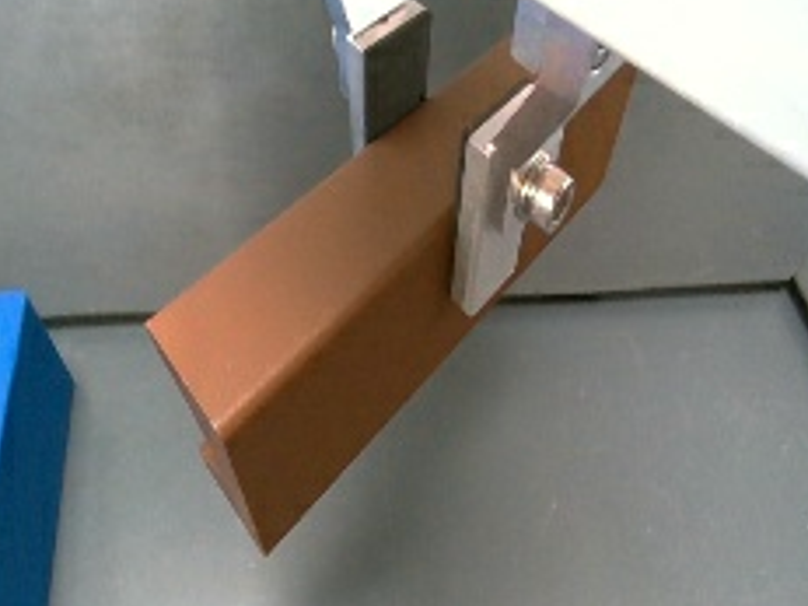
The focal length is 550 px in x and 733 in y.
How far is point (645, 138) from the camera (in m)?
0.29
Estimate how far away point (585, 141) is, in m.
0.19
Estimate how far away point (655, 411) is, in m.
0.28
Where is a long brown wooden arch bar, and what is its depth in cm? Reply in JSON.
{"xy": [292, 352], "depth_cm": 11.8}
